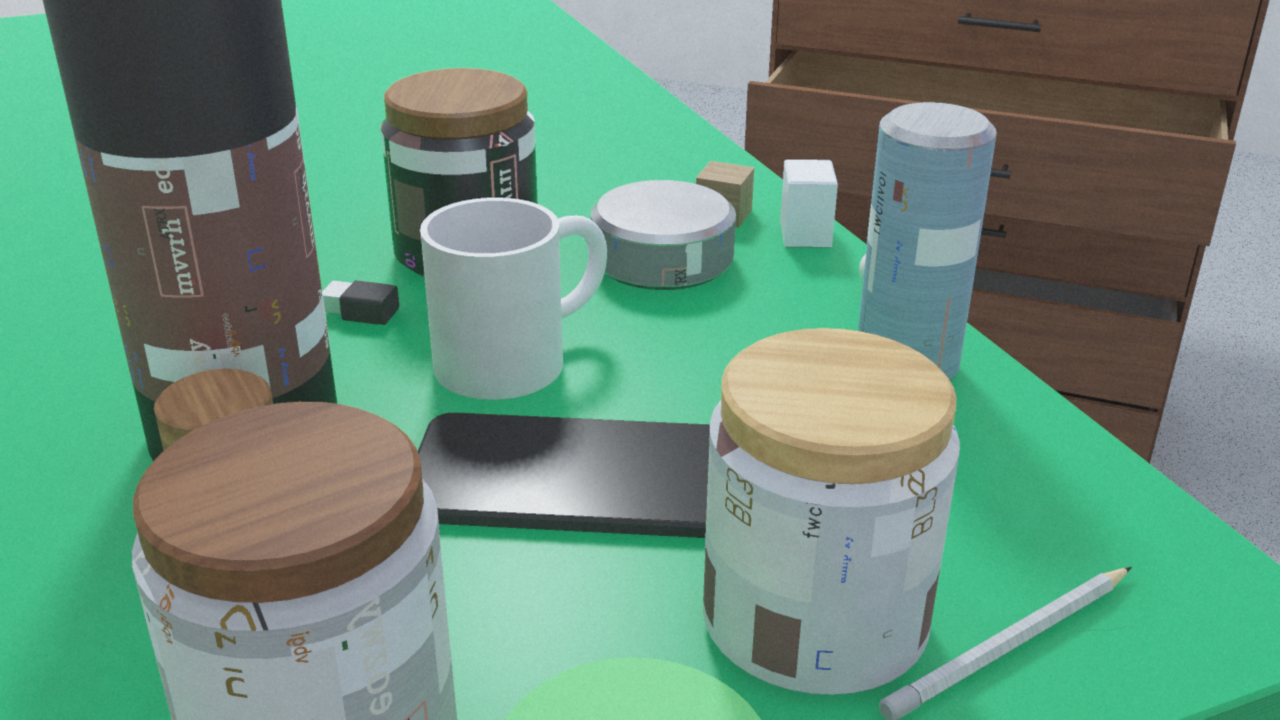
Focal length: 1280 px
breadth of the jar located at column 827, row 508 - 8.3 centimetres
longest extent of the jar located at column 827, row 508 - 13.0 centimetres
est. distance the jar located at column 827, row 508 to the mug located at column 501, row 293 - 24.0 centimetres
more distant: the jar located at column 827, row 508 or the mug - the mug
